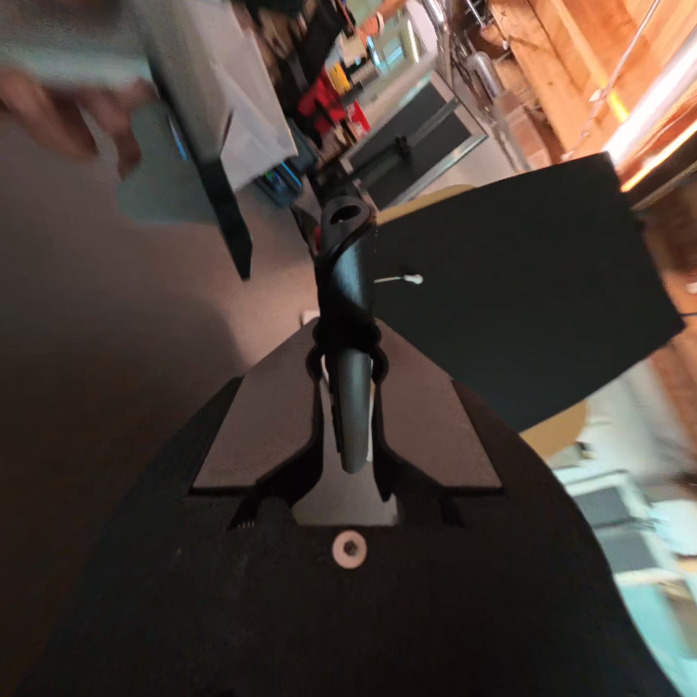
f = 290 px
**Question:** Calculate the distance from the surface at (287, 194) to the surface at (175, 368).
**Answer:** roughly 36.8 centimeters

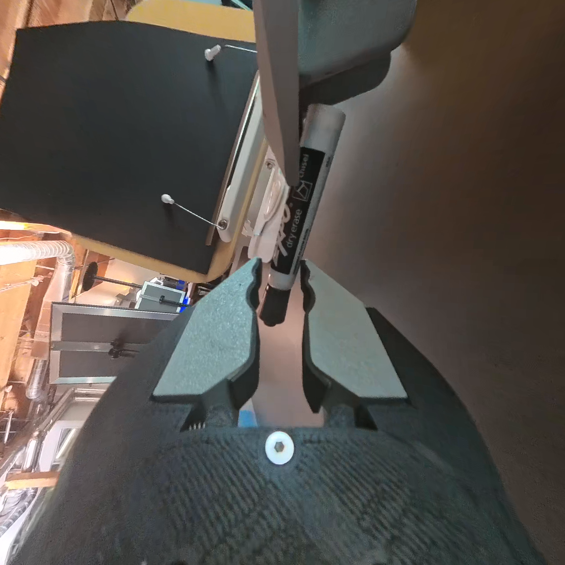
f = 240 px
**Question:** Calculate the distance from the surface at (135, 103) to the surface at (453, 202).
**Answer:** roughly 38.5 centimeters

